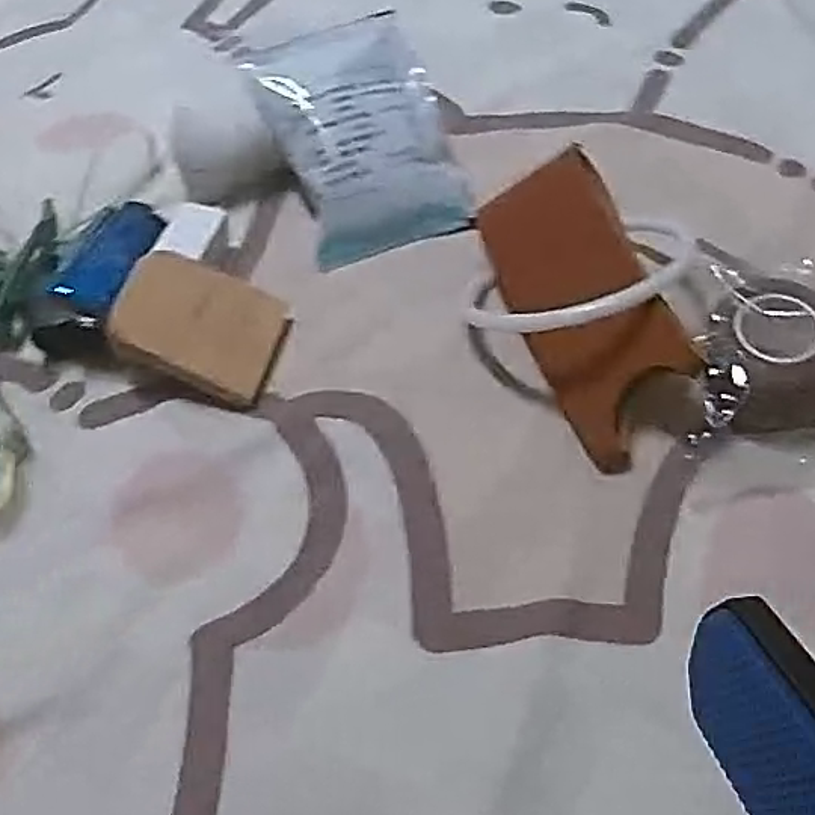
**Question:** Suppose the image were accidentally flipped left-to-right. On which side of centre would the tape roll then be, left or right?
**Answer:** left

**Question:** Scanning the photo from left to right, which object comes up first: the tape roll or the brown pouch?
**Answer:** the brown pouch

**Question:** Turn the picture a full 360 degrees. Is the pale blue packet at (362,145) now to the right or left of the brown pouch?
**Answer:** left

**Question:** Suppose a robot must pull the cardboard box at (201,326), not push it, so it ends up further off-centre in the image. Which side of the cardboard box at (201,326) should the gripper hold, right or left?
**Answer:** left

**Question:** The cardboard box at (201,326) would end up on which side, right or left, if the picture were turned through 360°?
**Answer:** left

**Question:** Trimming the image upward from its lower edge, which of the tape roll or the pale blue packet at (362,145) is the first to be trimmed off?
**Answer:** the tape roll

